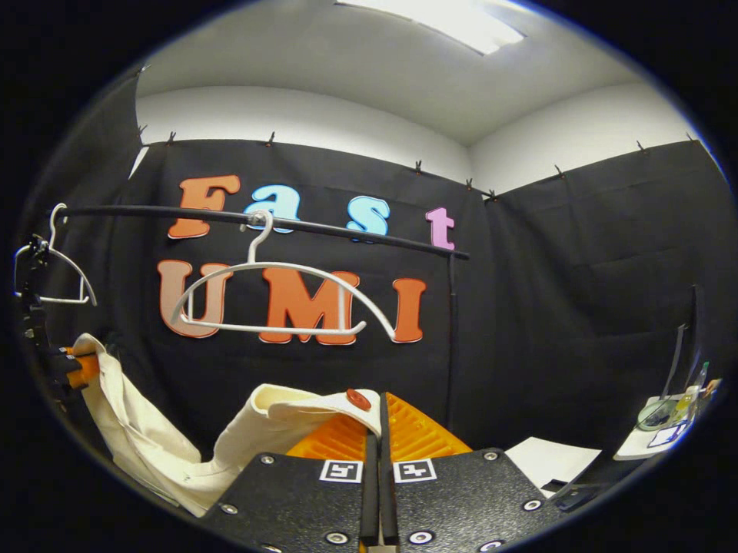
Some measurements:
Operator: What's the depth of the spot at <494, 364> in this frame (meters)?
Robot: 1.262 m.
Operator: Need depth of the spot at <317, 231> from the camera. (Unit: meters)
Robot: 0.411 m.
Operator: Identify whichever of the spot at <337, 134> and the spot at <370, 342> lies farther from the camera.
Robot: The spot at <337, 134>.
